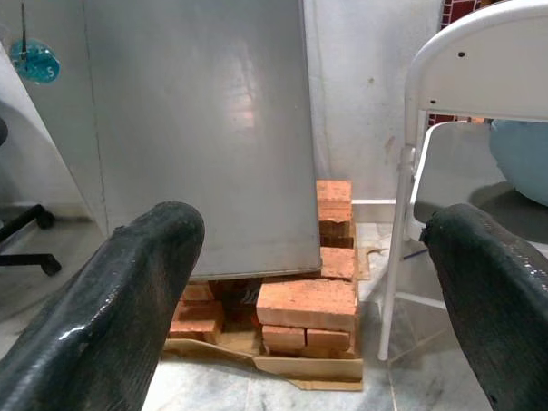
The point at (505, 181) is how far from the point at (85, 82) (mm)?
Answer: 731 millimetres.
the point at (299, 188) further than 1000 millimetres from cam
Answer: No.
From the camera, how far is the point at (341, 219) (mm)?
Answer: 951 millimetres.
Which is nearer to us in this shot, the point at (505, 181) or the point at (190, 38)?
Answer: The point at (190, 38).
is the point at (300, 391) nearer to camera compared to the point at (8, 14)
Answer: No.
What's the distance to the point at (85, 82) from the camera position (mm)?
Answer: 568 millimetres.
